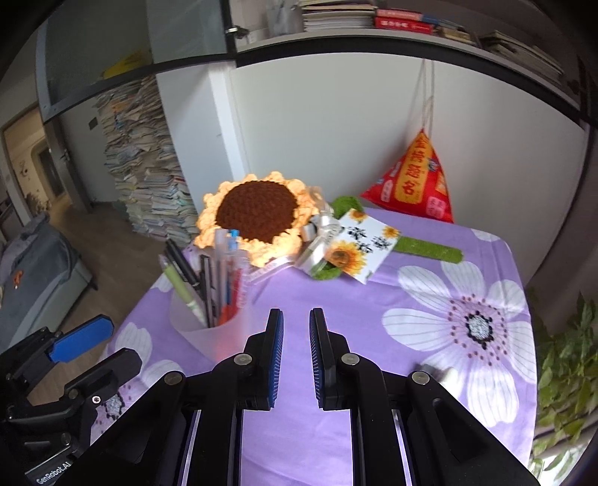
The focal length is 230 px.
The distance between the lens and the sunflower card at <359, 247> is thirty centimetres.
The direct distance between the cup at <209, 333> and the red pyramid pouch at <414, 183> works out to forty-four centimetres.
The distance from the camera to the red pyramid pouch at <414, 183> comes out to forty centimetres.
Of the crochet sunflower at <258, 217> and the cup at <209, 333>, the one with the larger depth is the crochet sunflower.
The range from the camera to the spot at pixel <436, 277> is twenty-eight centimetres.
